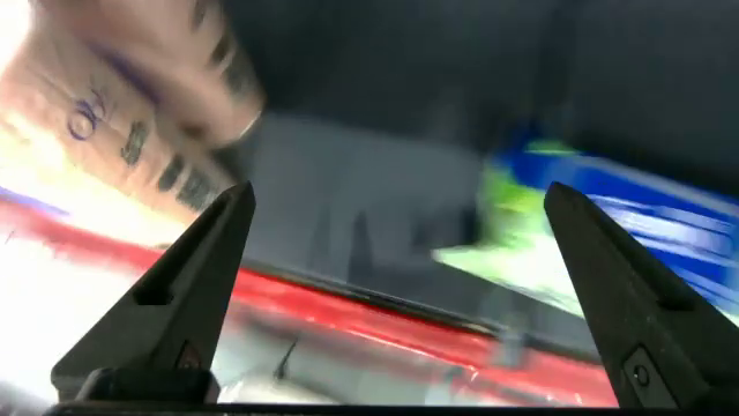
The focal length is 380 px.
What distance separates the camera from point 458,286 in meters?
0.270

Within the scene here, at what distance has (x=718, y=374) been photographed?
62 millimetres

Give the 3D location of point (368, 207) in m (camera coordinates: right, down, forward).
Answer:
(0.001, 0.000, 0.300)

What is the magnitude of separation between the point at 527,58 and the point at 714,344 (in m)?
0.313

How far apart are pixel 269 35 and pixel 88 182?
25.1 centimetres

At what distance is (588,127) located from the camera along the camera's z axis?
0.302 metres

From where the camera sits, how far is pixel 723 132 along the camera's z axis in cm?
28.5

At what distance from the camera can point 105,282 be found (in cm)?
34.7

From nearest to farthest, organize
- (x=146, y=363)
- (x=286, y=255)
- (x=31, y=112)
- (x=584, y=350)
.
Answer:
(x=146, y=363), (x=31, y=112), (x=584, y=350), (x=286, y=255)

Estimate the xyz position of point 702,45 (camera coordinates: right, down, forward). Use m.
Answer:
(0.276, -0.133, 0.308)

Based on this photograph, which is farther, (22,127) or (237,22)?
(237,22)

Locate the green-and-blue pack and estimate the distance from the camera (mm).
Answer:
[532,237], 221 mm

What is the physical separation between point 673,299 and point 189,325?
4.00 inches

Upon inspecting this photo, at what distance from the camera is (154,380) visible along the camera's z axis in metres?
0.061

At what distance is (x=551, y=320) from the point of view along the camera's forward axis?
0.256m

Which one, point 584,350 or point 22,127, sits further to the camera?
point 584,350

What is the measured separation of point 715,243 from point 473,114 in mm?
180

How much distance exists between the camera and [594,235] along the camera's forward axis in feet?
0.317
